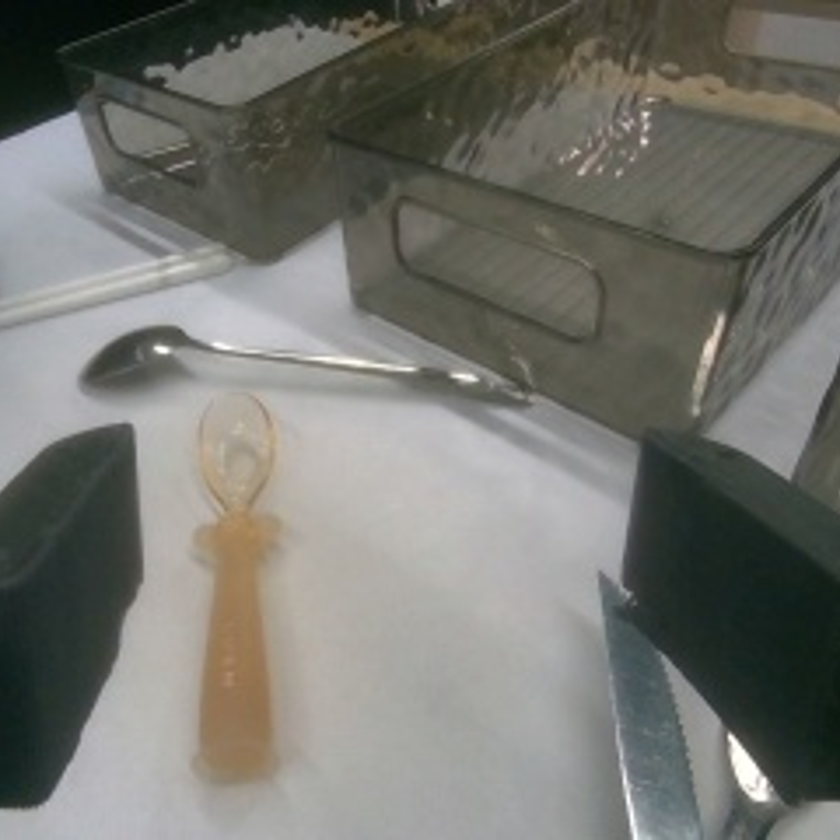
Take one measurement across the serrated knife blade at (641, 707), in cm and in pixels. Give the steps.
Physical span ≈ 1.4 cm
Edges: (614, 712), (673, 702)
Apparent span = √((673 − 614)² + (712 − 702)²) = 60 px
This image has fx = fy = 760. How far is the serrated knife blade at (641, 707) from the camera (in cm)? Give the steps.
Depth = focal length × physical span ÷ apparent span = 760 × 1.4 ÷ 60 = 17.7 cm
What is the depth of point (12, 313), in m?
0.36
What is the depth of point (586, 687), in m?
0.20
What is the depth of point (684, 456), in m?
0.09
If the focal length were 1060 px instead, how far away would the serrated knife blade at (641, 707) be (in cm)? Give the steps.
Depth = focal length × physical span ÷ apparent span = 1060 × 1.4 ÷ 60 = 24.7 cm
